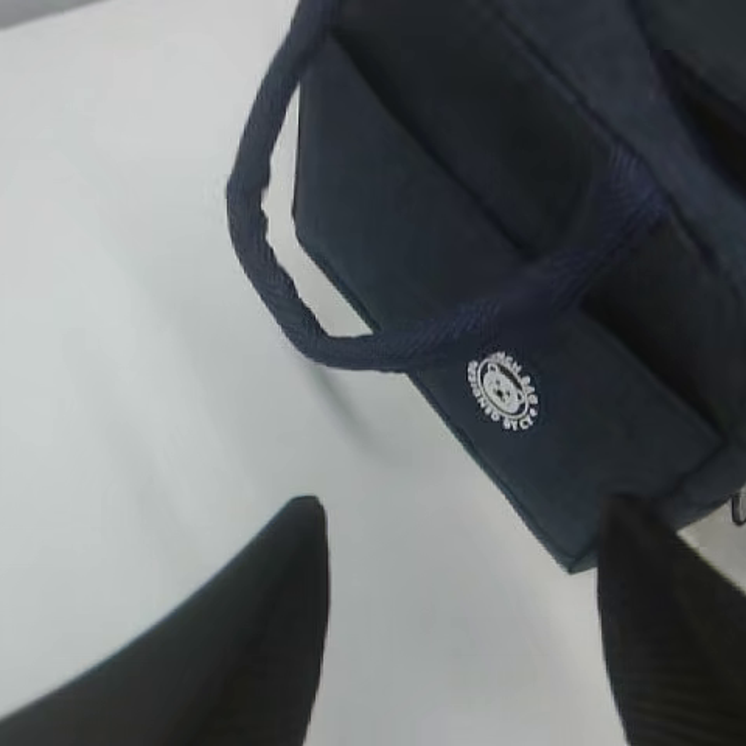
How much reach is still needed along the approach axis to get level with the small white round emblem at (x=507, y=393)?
5.5 inches more.

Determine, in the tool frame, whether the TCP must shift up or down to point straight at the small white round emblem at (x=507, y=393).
It's down in the gripper's frame.

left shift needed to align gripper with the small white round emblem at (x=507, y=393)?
no

